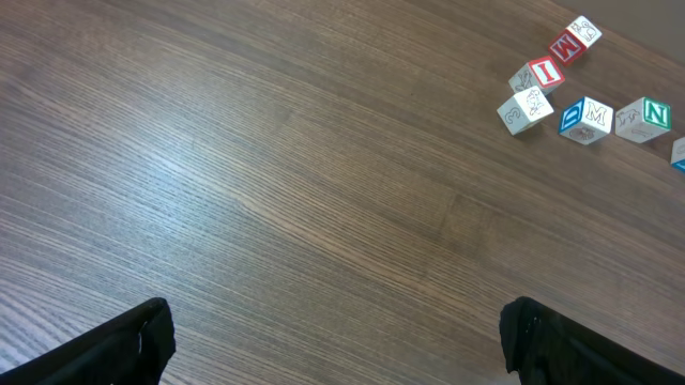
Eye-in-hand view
The separation between the fingertips and the top block at column 581, row 33 measures 40.4 cm.
From where the picture was taken, the pale cube at column 527, row 108 is about 31.3 cm away.
The lateral offset of the pale cube at column 527, row 108 from the gripper fingertips is 16.6 cm right.
